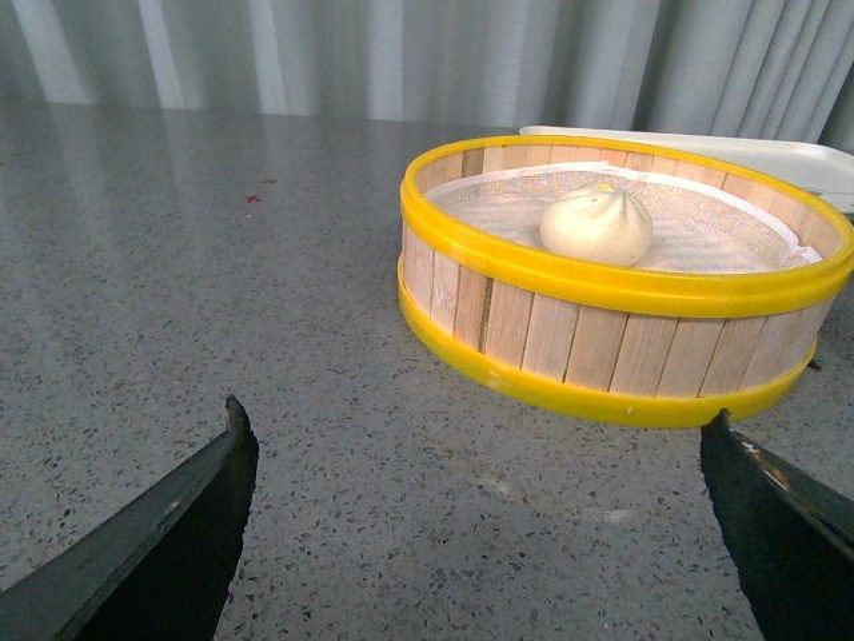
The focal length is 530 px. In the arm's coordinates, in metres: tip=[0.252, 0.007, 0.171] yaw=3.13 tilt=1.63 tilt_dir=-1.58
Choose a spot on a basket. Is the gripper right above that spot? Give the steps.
Basket: pixel (614, 335)
Spot straight below the gripper: below the image
Gap right in the image ≈ 0.062 m
Gap up in the image ≈ 0.095 m
Image right, in the arm's axes = (cos(yaw), sin(yaw)) = (cos(3.13), sin(3.13)) = (-1.000, 0.012)
Image up, in the arm's axes = (-sin(yaw), cos(yaw)) = (-0.012, -1.000)
Move = gap right × image right + gap up × image up = 0.062 × (-1.000, 0.012) + 0.095 × (-0.012, -1.000) = (-0.063, -0.094) m
Goal = tip + move = (0.252, 0.007) + (-0.063, -0.094) = (0.189, -0.087) m
Length of the move = √((-0.063)² + (-0.094)²) = 0.113 m
Lined up (within 0.02 m)? 0.113 ≥ 0.02, so no
